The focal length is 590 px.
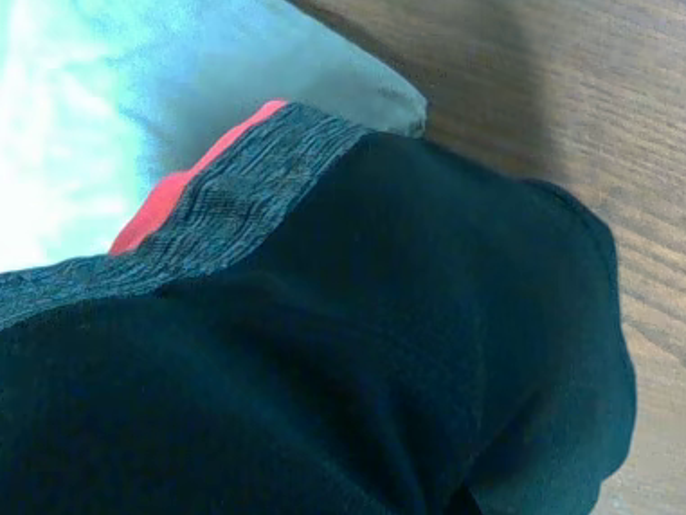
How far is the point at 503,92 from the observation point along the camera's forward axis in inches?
12.60

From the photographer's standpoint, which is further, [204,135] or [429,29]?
[429,29]

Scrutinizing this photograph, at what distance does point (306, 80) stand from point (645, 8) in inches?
7.78

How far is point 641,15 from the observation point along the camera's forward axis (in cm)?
31.8

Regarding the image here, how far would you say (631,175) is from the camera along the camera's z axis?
0.32 metres

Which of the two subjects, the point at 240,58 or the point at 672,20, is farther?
the point at 672,20

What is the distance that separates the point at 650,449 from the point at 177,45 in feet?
1.05

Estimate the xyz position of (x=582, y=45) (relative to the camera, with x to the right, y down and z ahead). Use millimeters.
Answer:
(133, -117, 319)

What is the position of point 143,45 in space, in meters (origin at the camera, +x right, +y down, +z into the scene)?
(-0.088, -0.093, 0.266)

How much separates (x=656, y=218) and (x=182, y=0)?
0.27 metres

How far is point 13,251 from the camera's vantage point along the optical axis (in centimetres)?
26.9

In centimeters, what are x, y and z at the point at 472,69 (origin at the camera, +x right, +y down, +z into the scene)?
(7.2, -10.3, 32.1)

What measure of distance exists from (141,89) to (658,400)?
1.011ft

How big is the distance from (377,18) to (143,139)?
145mm

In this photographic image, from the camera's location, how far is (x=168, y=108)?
266 millimetres

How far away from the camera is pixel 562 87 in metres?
0.32

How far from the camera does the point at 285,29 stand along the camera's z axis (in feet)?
0.91

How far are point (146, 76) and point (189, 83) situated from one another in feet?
0.06

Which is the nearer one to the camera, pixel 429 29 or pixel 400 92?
pixel 400 92

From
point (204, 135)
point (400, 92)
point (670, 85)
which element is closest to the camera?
point (204, 135)

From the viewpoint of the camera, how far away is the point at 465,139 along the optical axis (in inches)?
12.60

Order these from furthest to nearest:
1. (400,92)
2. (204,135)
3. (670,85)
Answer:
(670,85)
(400,92)
(204,135)

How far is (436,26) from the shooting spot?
1.059ft
